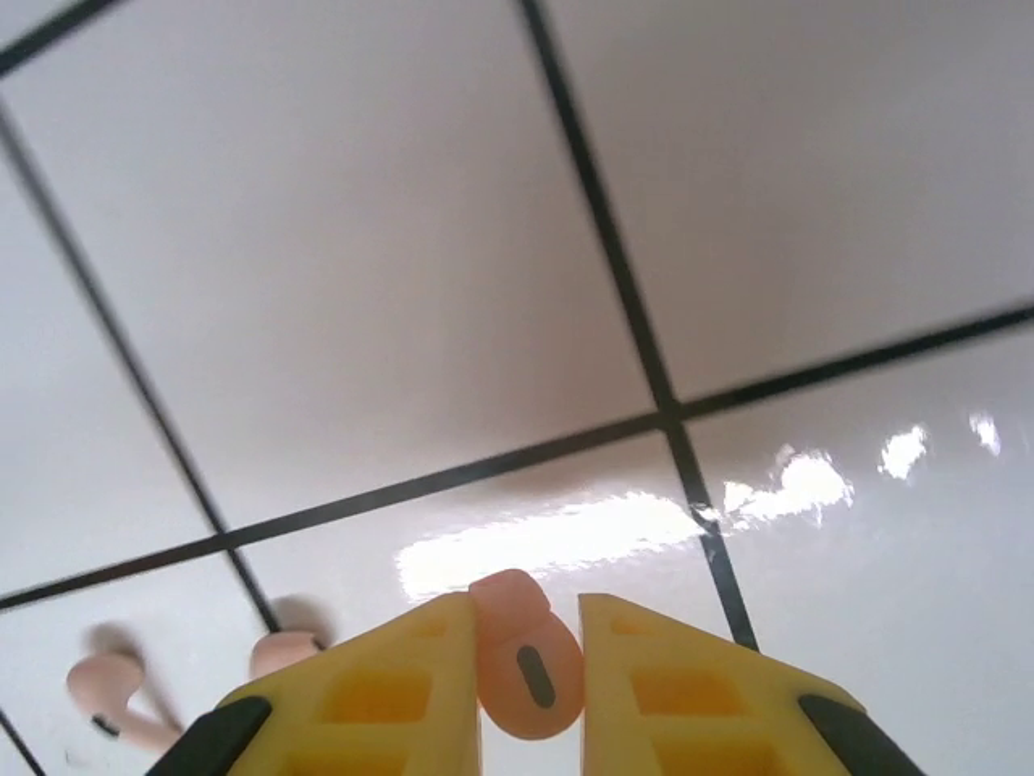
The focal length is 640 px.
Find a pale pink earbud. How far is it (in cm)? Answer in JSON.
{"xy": [102, 683], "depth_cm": 15.1}
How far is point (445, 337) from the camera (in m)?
0.115
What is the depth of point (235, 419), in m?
0.130
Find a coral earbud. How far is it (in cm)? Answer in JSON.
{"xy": [529, 655], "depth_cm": 9.0}
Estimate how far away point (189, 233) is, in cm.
11.9
